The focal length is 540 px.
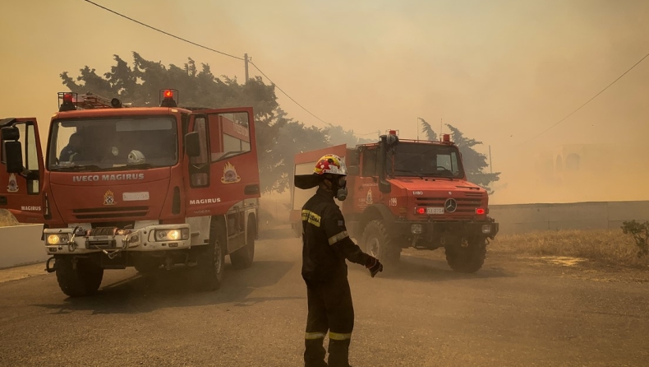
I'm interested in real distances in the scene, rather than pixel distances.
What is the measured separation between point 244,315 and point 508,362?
12.2 ft

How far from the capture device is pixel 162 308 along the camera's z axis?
8312 mm

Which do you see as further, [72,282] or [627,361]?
[72,282]

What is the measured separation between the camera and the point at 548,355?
18.2 feet

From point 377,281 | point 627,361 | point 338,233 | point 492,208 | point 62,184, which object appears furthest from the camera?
point 492,208

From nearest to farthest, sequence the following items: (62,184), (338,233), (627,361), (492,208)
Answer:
(338,233)
(627,361)
(62,184)
(492,208)

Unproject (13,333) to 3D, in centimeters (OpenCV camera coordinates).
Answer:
(-389, 188, 681)

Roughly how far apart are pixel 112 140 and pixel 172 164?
43.8 inches

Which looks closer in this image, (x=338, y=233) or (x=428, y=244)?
(x=338, y=233)

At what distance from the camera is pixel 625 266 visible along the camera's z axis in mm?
12508

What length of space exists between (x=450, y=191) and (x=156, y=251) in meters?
6.06

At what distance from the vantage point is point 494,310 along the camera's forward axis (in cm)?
784

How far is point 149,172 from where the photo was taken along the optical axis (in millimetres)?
8625

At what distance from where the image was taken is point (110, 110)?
9133 mm

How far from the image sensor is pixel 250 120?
9.80 metres

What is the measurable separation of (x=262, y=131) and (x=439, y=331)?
104ft

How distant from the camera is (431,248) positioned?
11.7 m

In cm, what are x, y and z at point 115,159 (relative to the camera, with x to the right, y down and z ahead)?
(-337, -39, 877)

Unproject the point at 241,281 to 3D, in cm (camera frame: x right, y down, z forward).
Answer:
(-168, 198, 1095)

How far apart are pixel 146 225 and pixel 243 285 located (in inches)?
103

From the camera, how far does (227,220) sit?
10.5 meters

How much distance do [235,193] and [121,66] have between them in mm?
28909
